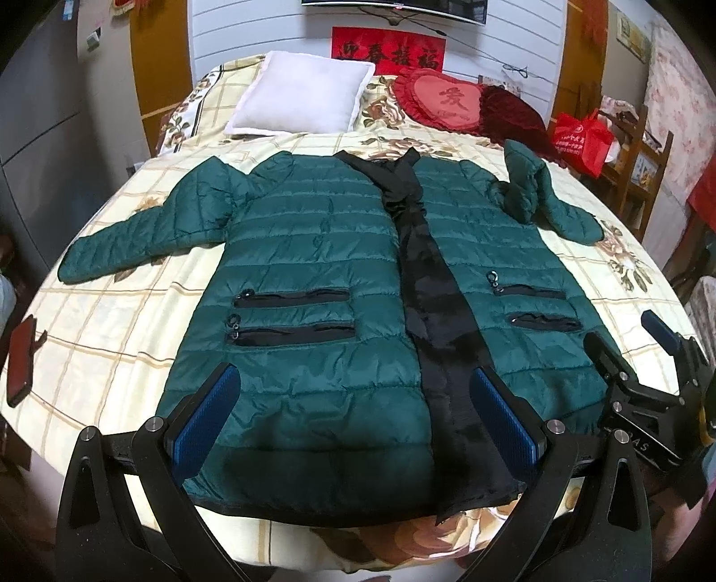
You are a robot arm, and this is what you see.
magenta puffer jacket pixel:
Magenta puffer jacket not visible
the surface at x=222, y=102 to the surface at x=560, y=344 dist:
110 cm
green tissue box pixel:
No green tissue box in this image
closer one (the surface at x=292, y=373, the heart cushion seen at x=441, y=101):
The surface at x=292, y=373
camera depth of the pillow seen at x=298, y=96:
67 cm
